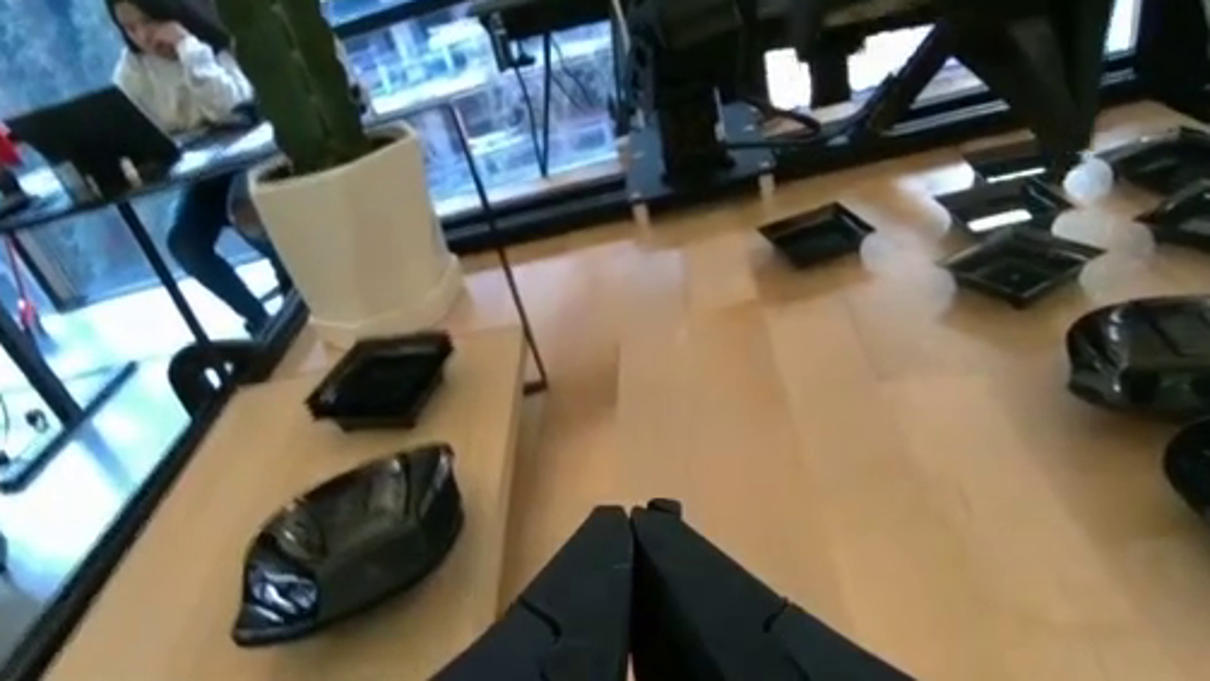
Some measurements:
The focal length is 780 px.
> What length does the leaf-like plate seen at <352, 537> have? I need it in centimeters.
Lengthwise, the leaf-like plate seen at <352, 537> comes in at around 9.1 centimeters.
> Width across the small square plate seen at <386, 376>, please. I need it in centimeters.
To grasp the small square plate seen at <386, 376>, the gripper must open about 6.5 centimeters.
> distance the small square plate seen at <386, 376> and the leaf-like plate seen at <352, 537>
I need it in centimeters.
Taking depth into account, the small square plate seen at <386, 376> and the leaf-like plate seen at <352, 537> are 12.9 centimeters apart.
